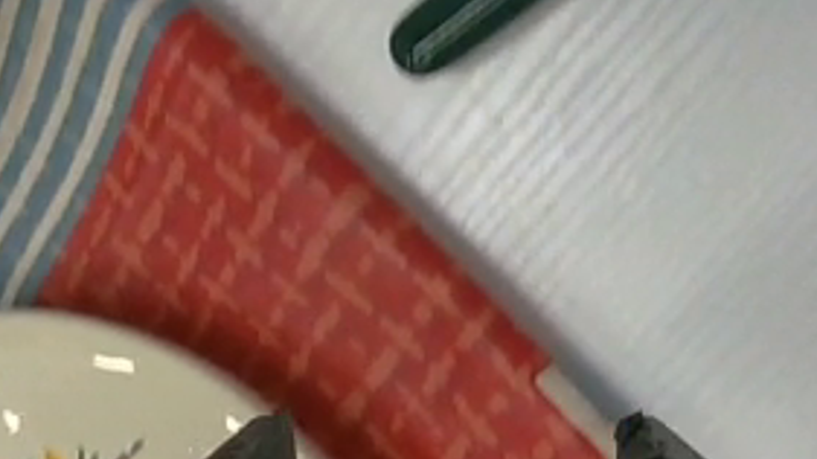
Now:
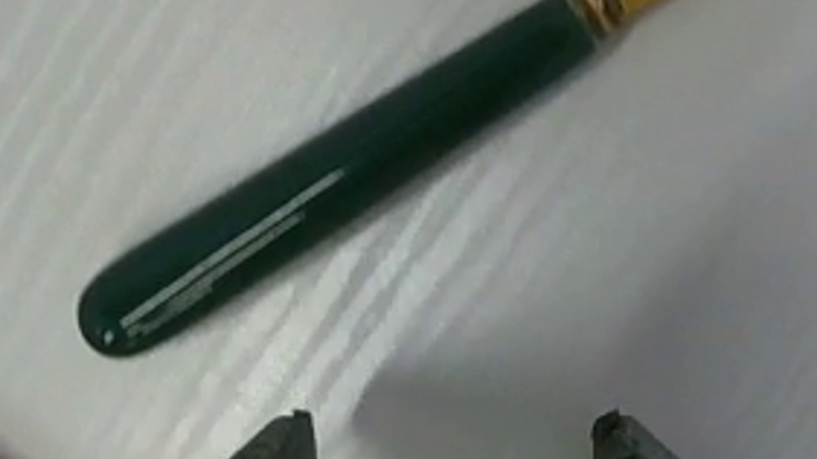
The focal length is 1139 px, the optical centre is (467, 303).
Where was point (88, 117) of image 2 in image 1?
out of view
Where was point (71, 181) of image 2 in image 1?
out of view
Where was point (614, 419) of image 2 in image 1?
on the gripper
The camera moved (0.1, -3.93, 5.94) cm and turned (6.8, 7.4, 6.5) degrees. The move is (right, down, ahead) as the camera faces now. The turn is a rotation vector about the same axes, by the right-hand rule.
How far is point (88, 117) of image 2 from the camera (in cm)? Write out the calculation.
Match in image 1: out of view, so can't triangulate
Estimated depth ≈ 16.5 cm
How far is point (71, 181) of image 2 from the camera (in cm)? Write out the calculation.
Match in image 1: out of view, so can't triangulate
Estimated depth ≈ 16.7 cm
